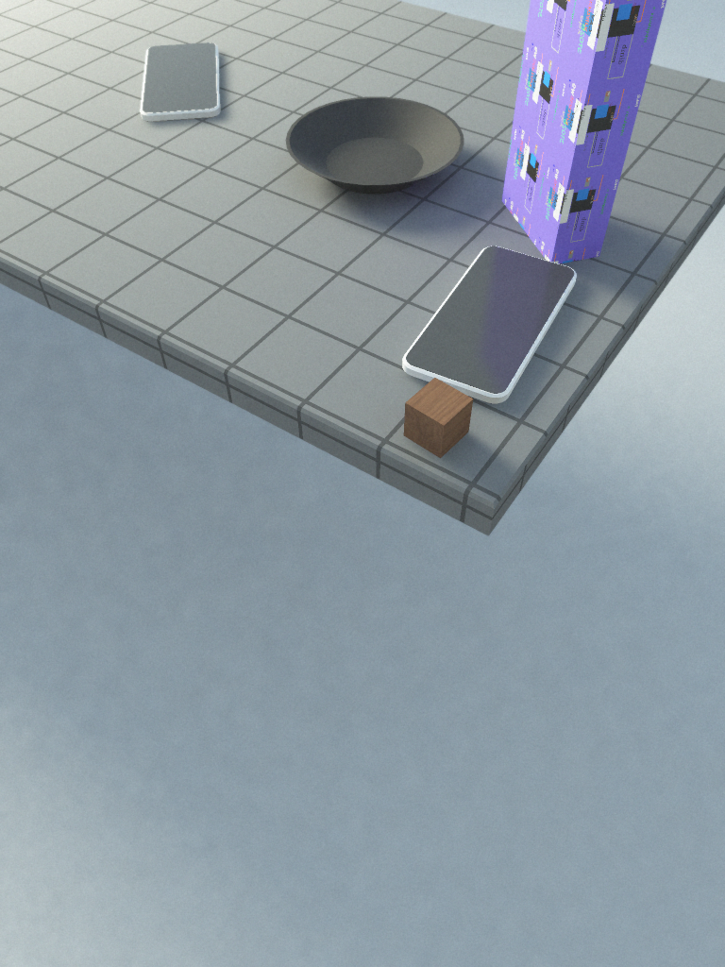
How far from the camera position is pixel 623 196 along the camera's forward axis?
63.0 cm

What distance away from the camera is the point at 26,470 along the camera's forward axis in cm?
132.5

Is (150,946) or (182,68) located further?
(150,946)

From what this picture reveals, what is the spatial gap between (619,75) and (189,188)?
0.341m

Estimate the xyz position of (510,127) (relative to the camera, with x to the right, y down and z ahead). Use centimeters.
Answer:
(13.2, -31.9, 70.4)

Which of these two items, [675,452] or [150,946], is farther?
[675,452]

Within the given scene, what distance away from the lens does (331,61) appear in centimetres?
79.1

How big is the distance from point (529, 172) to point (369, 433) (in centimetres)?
25.0

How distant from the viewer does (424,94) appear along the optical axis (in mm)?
744

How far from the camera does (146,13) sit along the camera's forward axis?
87.3 cm

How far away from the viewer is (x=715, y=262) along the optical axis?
1682 millimetres

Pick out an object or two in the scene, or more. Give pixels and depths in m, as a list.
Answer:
- cube (437, 416): 0.439 m

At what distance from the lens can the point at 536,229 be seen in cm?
58.0

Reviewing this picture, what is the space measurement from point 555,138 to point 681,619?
2.680 ft

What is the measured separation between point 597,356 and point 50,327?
1323 millimetres

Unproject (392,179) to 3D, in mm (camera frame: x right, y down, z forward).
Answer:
(24, -247, 641)

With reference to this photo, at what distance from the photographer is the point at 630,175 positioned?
651 mm

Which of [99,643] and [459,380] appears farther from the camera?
[99,643]
